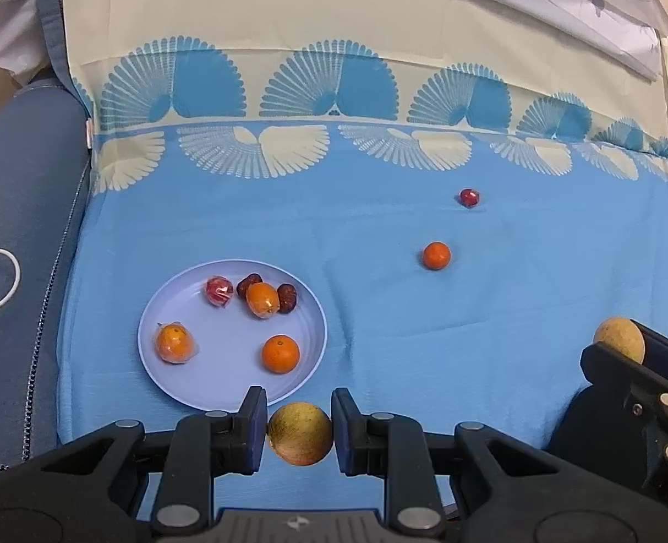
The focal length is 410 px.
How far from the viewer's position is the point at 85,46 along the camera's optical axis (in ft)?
1.770

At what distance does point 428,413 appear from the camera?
399mm

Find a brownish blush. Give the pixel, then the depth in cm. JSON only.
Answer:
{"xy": [300, 433], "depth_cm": 12.5}

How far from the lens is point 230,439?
98 millimetres

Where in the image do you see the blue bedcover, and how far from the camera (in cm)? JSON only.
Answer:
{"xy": [423, 348], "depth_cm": 45.7}

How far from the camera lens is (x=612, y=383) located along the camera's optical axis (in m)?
0.140

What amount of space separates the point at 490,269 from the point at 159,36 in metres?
0.662

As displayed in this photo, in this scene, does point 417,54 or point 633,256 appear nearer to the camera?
point 633,256

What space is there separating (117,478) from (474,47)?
93.0 cm

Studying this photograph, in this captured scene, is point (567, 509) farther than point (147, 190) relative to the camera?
No

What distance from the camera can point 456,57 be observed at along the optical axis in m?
0.756

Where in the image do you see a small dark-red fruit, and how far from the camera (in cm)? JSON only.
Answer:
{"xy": [469, 197], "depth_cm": 64.8}

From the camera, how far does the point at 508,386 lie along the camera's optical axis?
432 mm

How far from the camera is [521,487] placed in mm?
64

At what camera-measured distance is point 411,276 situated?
0.536 metres

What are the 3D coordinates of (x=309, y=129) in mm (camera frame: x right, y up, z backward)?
(-44, 274, -753)

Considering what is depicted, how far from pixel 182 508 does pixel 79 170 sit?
657mm

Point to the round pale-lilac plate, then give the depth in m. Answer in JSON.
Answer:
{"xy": [158, 364], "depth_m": 0.386}

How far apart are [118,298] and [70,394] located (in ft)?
0.480

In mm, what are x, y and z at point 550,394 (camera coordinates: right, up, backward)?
(264, -142, -428)

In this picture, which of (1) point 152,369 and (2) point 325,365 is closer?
(1) point 152,369
